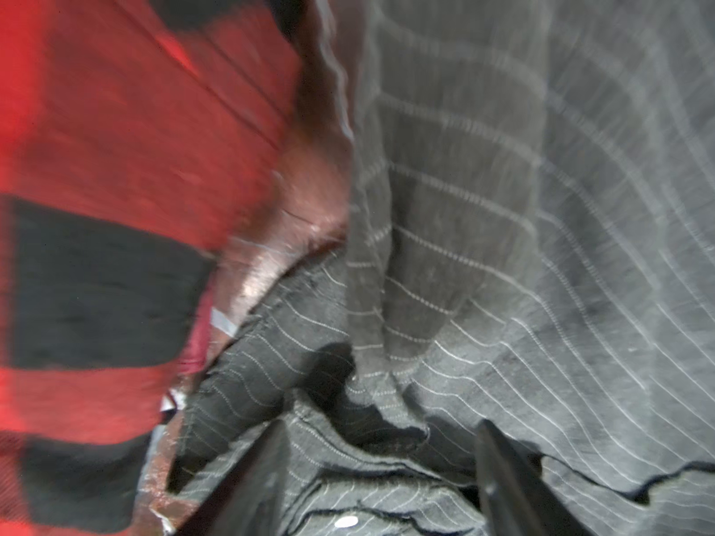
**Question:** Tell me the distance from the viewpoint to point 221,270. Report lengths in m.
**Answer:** 0.125 metres.

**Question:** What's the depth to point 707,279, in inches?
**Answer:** 4.5 inches.

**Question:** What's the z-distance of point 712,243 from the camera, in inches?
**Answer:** 4.2 inches.

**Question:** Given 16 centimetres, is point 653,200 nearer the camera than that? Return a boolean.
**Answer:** True

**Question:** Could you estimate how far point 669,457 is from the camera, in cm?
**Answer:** 14.4 centimetres.

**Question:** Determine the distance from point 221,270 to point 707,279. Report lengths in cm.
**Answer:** 20.1 centimetres.

